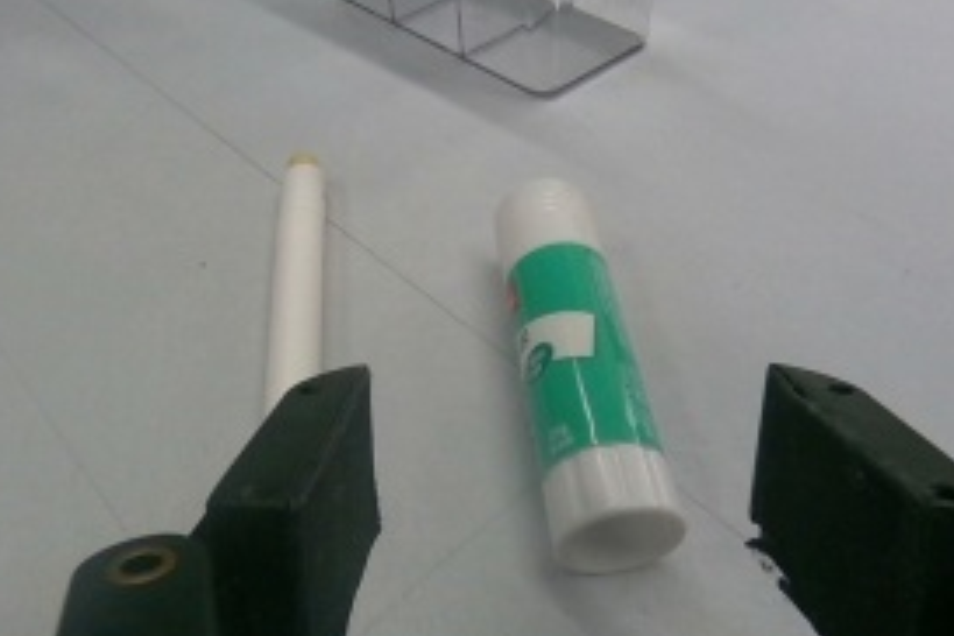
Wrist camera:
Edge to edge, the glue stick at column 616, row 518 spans 23 millimeters.
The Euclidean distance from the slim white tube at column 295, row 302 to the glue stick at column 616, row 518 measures 100 millimeters.
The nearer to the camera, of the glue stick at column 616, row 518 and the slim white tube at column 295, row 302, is the glue stick.
